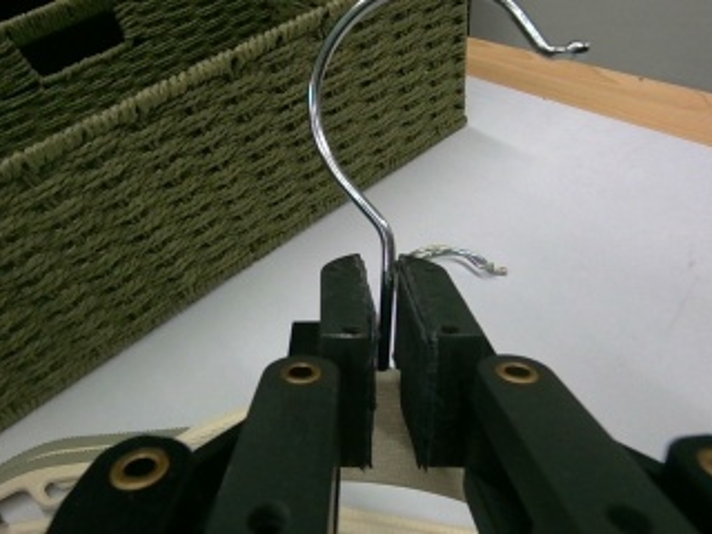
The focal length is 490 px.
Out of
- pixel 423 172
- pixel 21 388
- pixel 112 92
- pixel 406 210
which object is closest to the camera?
pixel 21 388

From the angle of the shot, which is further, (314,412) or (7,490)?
(7,490)

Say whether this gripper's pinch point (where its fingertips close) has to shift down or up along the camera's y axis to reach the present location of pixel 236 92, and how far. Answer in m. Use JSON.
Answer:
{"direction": "up", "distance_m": 0.092}

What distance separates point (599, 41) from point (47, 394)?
146.3cm

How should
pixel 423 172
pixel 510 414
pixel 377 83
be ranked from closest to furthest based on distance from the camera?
pixel 510 414, pixel 377 83, pixel 423 172

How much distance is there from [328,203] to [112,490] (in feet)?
0.879

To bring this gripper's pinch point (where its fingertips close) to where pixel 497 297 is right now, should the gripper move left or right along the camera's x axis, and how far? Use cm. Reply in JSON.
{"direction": "right", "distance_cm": 6.8}

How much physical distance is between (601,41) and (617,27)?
47mm

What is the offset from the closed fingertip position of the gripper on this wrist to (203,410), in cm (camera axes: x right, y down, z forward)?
(-7.9, 6.4, 12.1)

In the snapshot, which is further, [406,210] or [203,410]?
[406,210]

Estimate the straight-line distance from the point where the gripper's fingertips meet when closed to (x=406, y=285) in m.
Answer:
0.019

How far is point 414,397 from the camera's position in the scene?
0.276ft

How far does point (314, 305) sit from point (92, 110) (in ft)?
1.017

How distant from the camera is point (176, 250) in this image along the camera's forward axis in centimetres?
25.7

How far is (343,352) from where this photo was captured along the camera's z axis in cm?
7.8

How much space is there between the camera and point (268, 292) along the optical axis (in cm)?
28.0

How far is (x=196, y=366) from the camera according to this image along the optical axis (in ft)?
0.831

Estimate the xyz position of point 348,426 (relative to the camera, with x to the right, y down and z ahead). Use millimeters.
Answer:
(-1, 26, 79)

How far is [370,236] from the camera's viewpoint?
0.978ft

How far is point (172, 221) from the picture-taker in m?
0.249

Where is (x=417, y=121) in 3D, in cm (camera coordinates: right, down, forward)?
(4.1, -9.8, 32.5)

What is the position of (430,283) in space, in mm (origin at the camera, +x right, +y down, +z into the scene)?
(14, 3, 94)

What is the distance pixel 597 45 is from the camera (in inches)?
50.91

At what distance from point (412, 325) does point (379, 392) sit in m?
0.017

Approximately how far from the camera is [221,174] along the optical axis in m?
0.253

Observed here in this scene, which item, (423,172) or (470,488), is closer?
(470,488)

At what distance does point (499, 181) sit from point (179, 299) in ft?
0.690
